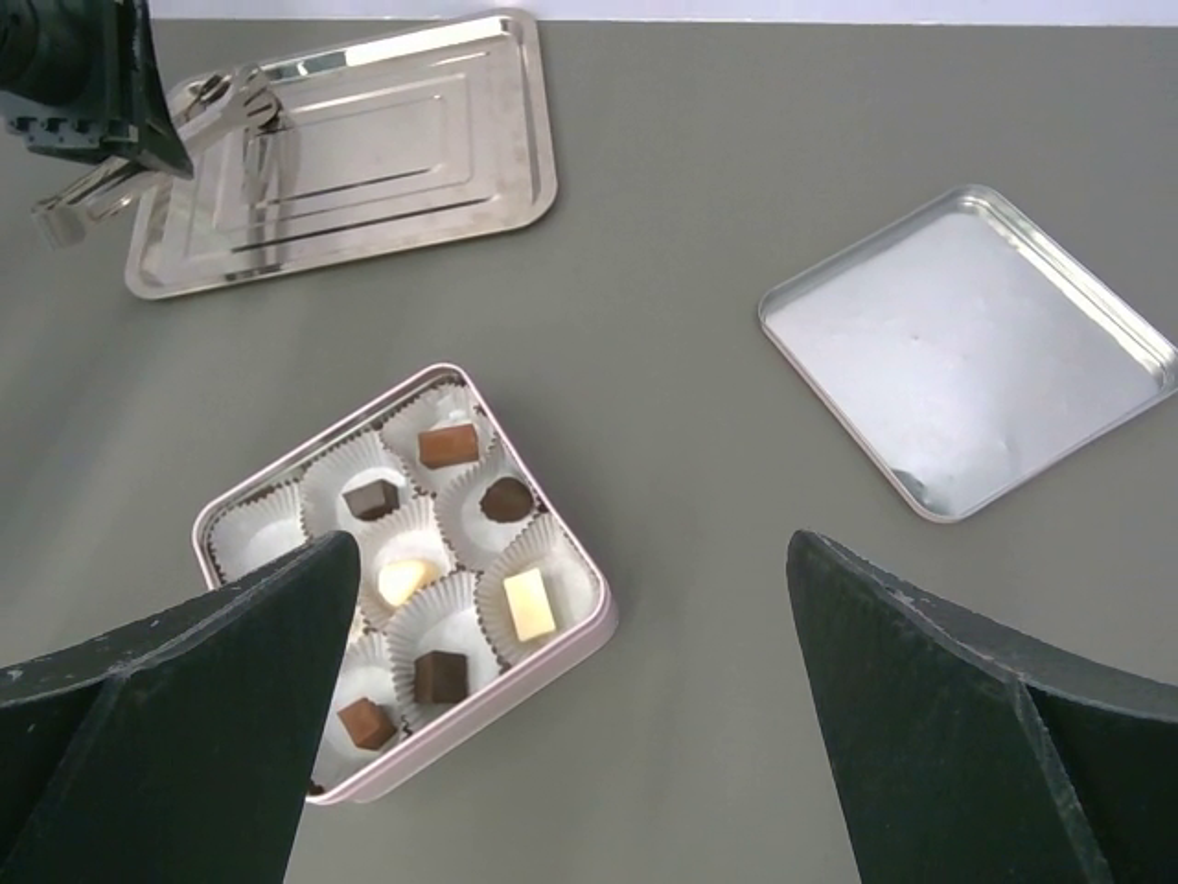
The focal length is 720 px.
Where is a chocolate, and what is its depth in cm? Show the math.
Location: (438, 671)
Edges: (415, 676), (466, 676)
Size in pixels = 466 − 415 = 51 px
Physical size ≈ 2.7 cm
Depth = focal length × physical size ÷ size in pixels = 720 × 2.7 ÷ 51 = 38.1 cm
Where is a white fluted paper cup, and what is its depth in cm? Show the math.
Location: (542, 547)
Edges: (482, 627), (579, 554)
Size in pixels = √((579 − 482)² + (627 − 554)²) = 121 px
Physical size ≈ 6.7 cm
Depth = focal length × physical size ÷ size in pixels = 720 × 6.7 ÷ 121 = 39.9 cm
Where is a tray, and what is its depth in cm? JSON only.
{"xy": [959, 341], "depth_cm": 44.8}
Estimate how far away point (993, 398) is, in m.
0.43
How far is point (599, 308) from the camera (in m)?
0.50
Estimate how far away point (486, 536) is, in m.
0.42
